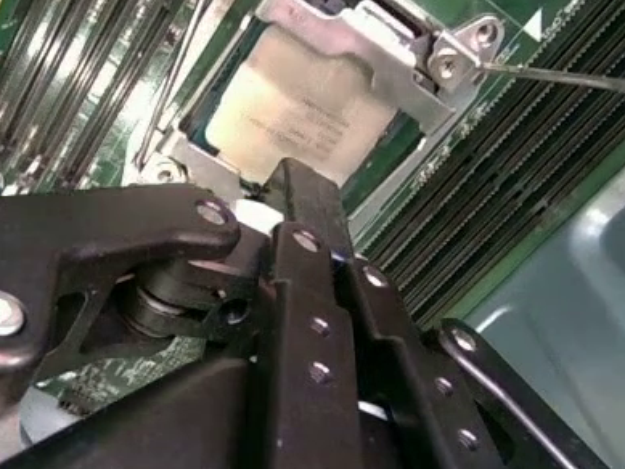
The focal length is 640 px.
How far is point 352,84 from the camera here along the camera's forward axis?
0.564 feet

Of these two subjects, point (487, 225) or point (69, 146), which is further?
point (487, 225)

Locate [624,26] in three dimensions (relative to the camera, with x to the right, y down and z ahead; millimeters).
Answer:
(81, -55, 176)

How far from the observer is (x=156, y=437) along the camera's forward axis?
2.68 inches

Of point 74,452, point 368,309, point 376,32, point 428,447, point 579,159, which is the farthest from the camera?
point 579,159

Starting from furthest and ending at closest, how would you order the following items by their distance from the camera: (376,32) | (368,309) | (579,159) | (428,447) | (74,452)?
(579,159)
(376,32)
(368,309)
(428,447)
(74,452)

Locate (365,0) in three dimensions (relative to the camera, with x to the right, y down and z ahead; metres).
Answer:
(0.013, -0.059, 0.162)

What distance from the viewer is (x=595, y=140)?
0.194 meters

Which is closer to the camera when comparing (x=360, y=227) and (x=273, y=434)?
(x=273, y=434)

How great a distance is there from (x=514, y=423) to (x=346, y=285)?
0.038m

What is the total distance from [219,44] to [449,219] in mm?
88

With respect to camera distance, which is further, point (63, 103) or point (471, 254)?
point (471, 254)

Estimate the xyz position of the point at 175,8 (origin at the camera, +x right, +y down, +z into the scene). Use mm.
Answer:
(-36, -59, 164)

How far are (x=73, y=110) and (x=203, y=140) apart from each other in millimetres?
38

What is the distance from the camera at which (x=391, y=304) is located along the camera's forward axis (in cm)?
12.1

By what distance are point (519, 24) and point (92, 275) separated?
0.451 ft

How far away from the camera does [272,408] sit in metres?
0.072

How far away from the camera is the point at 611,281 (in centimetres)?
18.9

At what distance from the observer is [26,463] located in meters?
0.057

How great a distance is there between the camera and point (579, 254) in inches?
7.97

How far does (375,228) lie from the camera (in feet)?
0.669

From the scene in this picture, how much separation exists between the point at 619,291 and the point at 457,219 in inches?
1.93

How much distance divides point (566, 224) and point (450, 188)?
0.042m
